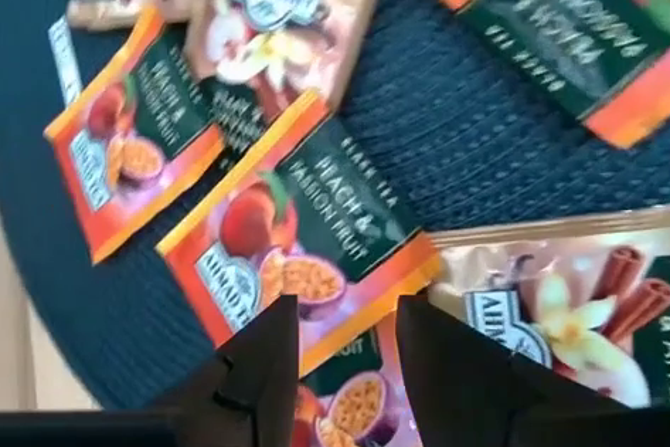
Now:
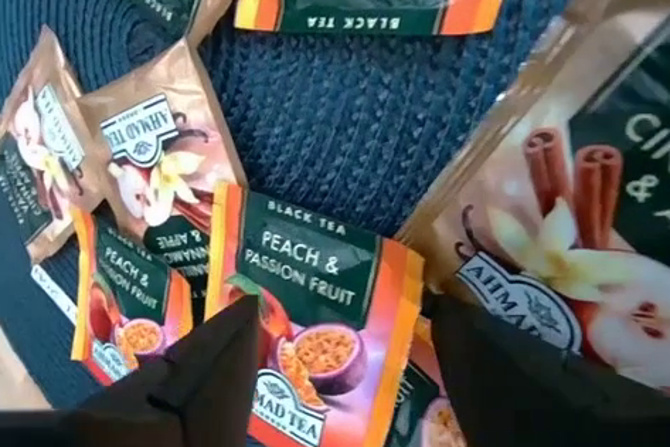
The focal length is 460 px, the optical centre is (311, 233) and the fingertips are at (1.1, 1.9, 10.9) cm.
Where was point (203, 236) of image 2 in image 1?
[262, 121]
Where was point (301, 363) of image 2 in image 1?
[281, 276]
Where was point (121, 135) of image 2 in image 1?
out of view
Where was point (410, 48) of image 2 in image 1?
[545, 110]
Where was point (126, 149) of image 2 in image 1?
[247, 0]
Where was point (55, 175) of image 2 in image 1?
out of view
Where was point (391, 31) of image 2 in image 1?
[547, 88]
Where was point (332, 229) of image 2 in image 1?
[384, 196]
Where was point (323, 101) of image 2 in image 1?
[448, 95]
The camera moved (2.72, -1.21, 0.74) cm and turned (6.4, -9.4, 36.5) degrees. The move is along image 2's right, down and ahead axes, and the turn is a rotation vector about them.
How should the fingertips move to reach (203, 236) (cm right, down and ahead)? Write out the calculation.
In image 1: (262, 121)
Lens distortion: small
Without the rotation = (262, 121) rotated by (-6.4, 9.4, -36.5) degrees = (293, 199)
Disparity in x = 293 − 203 = 90 px
Pixels from centre = 293 − 311 = -18 px
Depth = (focal length × move right − pixels from centre × move ahead) ÷ disparity = (460 × 2.72 − (-18) × 0.74) ÷ 90 = (1251.2 − (-13.32)) ÷ 90 = 1264.52 ÷ 90 = 14.1 cm
Right of the camera = (x − centre x) × depth ÷ focal length = (203 − 311) × 14.1 ÷ 460 = -3.3 cm
Down from the camera = (y − centre y) × depth ÷ focal length = (236 − 233) × 14.1 ÷ 460 = 0.1 cm
From the fingertips = (right, down, depth) − fingertips = (-3.3, 0.1, 14.1) − (1.1, 1.9, 10.9) = (-4.4, -1.8, 3.2) cm
If I closed now, would that point be between the fingertips? no
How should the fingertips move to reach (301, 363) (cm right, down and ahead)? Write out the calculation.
In image 1: (281, 276)
Lens distortion: small
Without the rotation = (281, 276) rotated by (-6.4, 9.4, -36.5) degrees = (400, 312)
Disparity in x = 400 − 301 = 99 px
Pixels from centre = 400 − 311 = 89 px
Depth = (focal length × move right − pixels from centre × move ahead) ÷ disparity = (460 × 2.72 − 89 × 0.74) ÷ 99 = (1251.2 − 65.86) ÷ 99 = 1185.34 ÷ 99 = 12.0 cm
Right of the camera = (x − centre x) × depth ÷ focal length = (301 − 311) × 12.0 ÷ 460 = -0.3 cm
Down from the camera = (y − centre y) × depth ÷ focal length = (363 − 233) × 12.0 ÷ 460 = 3.4 cm
From the fingertips = (right, down, depth) − fingertips = (-0.3, 3.4, 12.0) − (1.1, 1.9, 10.9) = (-1.4, 1.5, 1.1) cm
If I closed now, would that point be between the fingertips? maybe
